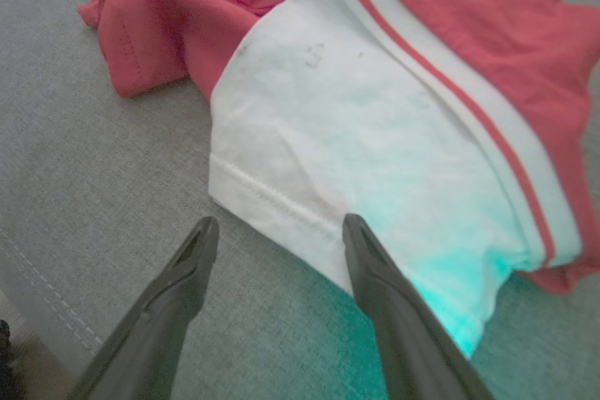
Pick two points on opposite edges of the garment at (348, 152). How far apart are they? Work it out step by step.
True size ≈ 12.2 cm
Edge pixels: (211, 152), (552, 153)
Size in the image = √((552 - 211)² + (153 - 152)²) = 341 px
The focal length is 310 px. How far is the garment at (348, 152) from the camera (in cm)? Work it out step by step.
Distance from the camera = focal length × true size / size in the image = 310 × 12.2 / 341 = 11.1 cm
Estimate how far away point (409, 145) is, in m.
0.110
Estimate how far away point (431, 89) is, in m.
0.112
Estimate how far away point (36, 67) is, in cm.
19.9
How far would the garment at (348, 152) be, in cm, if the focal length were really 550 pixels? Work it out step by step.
Distance from the camera = focal length × true size / size in the image = 550 × 12.2 / 341 = 19.7 cm
